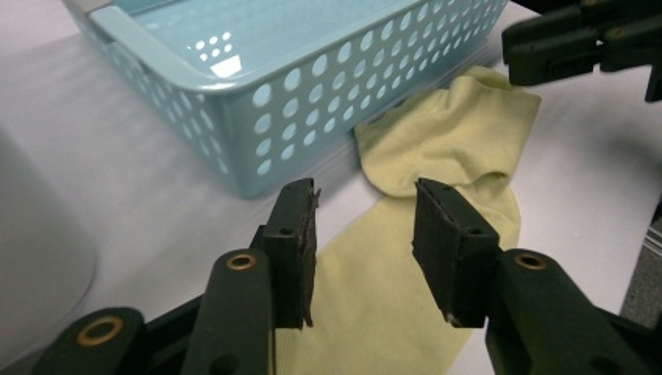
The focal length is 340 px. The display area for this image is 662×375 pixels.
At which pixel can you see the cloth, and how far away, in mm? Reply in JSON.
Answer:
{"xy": [437, 147], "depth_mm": 204}

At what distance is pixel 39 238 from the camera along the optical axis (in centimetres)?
10.7

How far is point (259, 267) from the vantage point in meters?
0.07

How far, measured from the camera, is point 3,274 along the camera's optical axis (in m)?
0.10

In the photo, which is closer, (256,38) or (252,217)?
(252,217)

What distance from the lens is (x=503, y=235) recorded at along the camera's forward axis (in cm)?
18.0

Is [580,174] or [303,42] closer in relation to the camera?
[580,174]

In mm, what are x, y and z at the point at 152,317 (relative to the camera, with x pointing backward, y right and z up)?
(-141, -75, -55)

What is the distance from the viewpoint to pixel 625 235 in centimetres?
19.5

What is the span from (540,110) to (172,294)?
0.883 feet

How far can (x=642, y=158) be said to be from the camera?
0.764 feet

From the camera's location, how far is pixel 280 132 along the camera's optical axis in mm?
152

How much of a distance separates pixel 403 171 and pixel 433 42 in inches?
3.42

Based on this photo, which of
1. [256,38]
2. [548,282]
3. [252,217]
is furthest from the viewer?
[256,38]

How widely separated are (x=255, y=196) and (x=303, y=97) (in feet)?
0.20

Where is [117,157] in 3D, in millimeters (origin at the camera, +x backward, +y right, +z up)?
(-184, -117, 17)

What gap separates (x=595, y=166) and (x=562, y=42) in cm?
9.7

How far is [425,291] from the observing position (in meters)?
0.16
